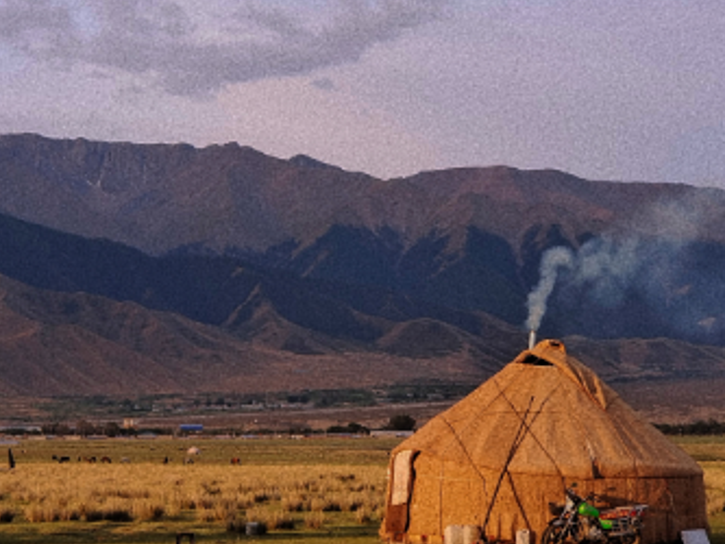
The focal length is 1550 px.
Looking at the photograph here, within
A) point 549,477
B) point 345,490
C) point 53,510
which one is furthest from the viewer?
point 345,490

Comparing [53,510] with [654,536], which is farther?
[53,510]

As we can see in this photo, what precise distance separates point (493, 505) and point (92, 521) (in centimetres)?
1086

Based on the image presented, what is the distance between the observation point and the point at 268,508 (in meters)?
38.3

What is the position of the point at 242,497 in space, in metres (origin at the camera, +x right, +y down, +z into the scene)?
(-3.19, 6.00, 41.36)

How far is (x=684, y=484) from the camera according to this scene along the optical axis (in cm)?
2805

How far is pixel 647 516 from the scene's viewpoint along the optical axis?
27.4 m

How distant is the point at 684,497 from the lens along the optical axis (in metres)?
28.0

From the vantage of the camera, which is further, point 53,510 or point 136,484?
point 136,484

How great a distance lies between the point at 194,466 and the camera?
6181cm

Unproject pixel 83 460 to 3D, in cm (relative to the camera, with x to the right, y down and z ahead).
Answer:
(-1244, 841, 6909)

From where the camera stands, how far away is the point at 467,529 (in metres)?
27.2

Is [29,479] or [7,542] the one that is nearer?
[7,542]

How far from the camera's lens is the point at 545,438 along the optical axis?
92.0 ft

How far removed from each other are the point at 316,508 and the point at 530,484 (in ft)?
34.5

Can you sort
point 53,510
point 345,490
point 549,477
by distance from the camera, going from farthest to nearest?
point 345,490 → point 53,510 → point 549,477

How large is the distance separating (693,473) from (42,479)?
26864mm

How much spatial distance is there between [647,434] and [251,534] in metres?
7.84

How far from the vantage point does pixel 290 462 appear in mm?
69119

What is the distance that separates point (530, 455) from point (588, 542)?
6.10 ft

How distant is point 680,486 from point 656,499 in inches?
26.2

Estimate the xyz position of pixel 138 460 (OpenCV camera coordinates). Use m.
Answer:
(-10.32, 8.67, 71.33)

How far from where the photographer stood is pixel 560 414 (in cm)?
2869
